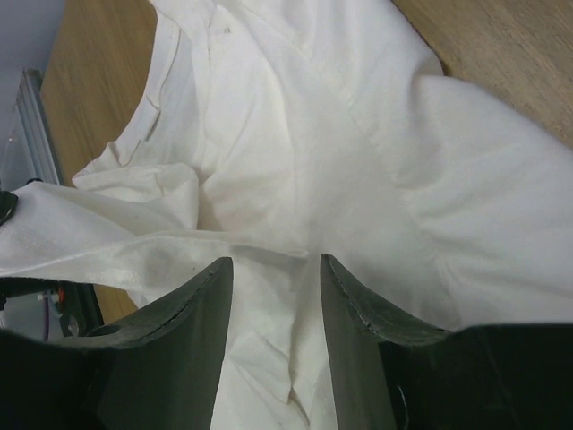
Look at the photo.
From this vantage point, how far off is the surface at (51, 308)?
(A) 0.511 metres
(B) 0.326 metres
A
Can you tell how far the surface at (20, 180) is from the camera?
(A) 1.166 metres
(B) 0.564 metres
B
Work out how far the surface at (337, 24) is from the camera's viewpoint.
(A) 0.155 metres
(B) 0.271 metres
A
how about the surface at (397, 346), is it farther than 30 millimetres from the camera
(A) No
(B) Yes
B
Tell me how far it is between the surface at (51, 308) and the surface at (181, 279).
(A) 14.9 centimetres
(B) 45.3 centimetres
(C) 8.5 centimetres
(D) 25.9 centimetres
B
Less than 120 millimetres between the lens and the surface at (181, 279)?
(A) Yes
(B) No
B
